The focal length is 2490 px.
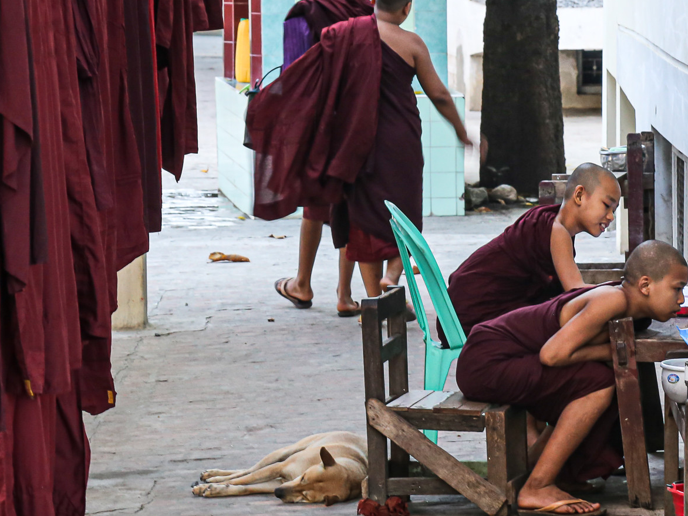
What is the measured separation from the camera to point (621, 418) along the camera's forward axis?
8722 mm

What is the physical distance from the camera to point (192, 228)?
22130 mm

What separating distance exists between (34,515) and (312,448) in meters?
3.95

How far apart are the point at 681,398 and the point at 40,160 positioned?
3.24m

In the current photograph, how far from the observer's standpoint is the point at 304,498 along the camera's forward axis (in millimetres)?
9325

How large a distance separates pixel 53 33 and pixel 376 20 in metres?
8.42

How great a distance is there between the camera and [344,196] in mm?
14970

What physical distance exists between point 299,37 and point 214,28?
5896 mm

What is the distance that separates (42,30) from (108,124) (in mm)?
1549

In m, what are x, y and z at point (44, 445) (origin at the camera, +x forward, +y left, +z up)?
(5.81, 0.70, -0.44)

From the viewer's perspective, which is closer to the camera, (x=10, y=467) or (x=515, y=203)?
(x=10, y=467)

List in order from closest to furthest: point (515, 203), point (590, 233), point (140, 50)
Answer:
point (140, 50)
point (590, 233)
point (515, 203)

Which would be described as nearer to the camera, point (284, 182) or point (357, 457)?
point (357, 457)

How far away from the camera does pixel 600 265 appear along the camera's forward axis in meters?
12.0

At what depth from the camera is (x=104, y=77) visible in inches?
277

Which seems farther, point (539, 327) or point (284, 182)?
point (284, 182)

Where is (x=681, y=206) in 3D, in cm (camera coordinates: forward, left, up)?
(1500, -204, 31)

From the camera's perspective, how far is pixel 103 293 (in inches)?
250

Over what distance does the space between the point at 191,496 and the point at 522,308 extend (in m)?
1.47

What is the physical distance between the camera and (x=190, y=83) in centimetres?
938

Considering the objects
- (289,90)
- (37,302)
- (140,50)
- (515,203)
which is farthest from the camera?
(515,203)

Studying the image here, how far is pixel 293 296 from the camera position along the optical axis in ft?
53.0

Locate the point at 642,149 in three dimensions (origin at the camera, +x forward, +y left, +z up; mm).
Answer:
(13119, -1577, 571)
